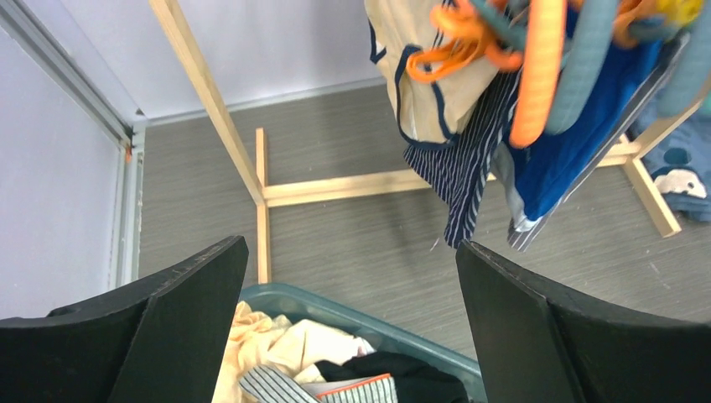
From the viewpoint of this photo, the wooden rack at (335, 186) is five hundred forty-four millimetres away.
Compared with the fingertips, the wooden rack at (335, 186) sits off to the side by twenty-six millimetres left.
